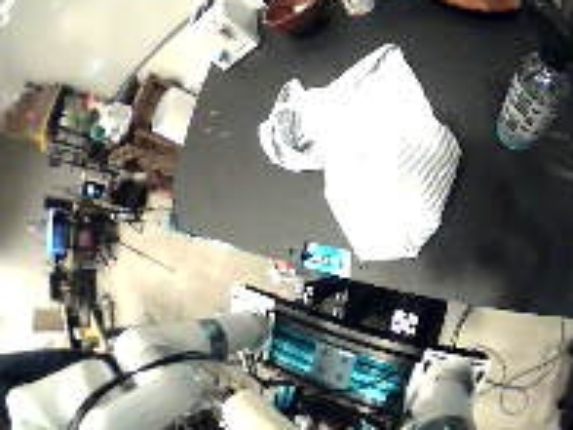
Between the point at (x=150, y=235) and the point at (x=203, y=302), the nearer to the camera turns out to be the point at (x=203, y=302).
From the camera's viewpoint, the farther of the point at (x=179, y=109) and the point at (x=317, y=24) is the point at (x=179, y=109).
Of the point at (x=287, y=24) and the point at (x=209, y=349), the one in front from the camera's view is the point at (x=209, y=349).
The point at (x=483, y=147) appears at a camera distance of 25 cm.
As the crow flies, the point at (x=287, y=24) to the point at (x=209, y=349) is 74 cm.
